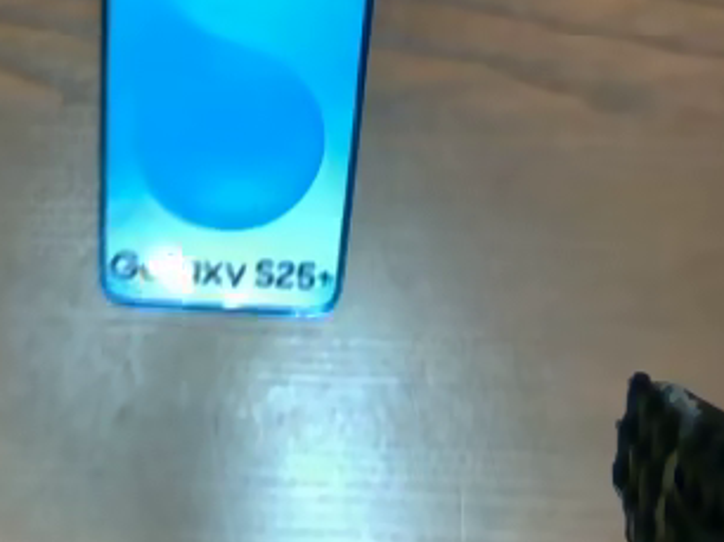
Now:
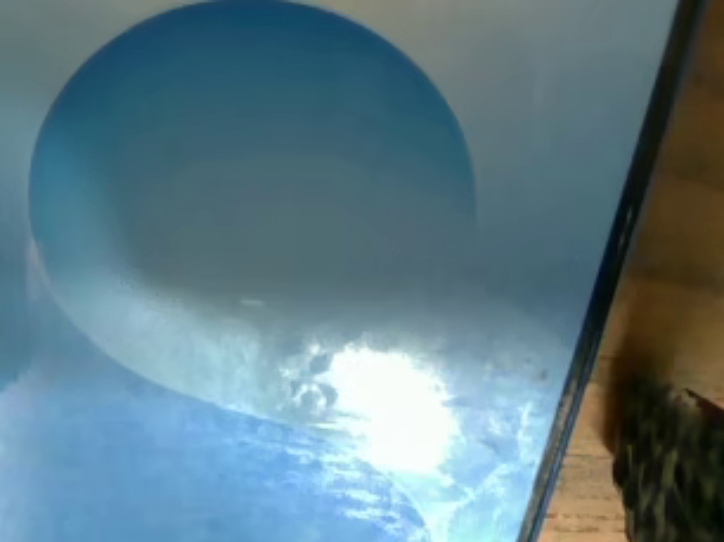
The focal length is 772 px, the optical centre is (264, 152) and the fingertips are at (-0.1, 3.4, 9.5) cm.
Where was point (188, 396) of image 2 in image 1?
[217, 34]
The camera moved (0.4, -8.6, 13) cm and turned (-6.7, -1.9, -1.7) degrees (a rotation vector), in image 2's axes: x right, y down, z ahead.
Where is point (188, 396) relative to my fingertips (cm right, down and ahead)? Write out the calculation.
Match in image 1: (217, 34)
Lens distortion: small
With the camera's turn undone = (217, 34) rotated by (6.7, 1.9, 1.7) degrees = (247, -61)
Parallax in y = -61 − 396 = -457 px
Pixels from centre = -61 − 152 = -213 px
Depth = (focal length × move down − pixels from centre × move ahead) / parallax = (772 × (-8.6) − (-213) × 13) / (-457) = (-6639.2 − (-2769)) / (-457) = -3870.2 / (-457) = 8.5 cm
Right of the camera = (x − centre x) × depth / focal length = (188 − 264) × 8.5 / 772 = -0.8 cm
Down from the camera = (y − centre y) × depth / focal length = (396 − 152) × 8.5 / 772 = 2.7 cm
Offset = (right, down, depth) − fingertips = (-0.8, 2.7, 8.5) − (-0.1, 3.4, 9.5) = (-0.7, -0.7, -1.0) cm
Is that point where the fingertips would close? maybe
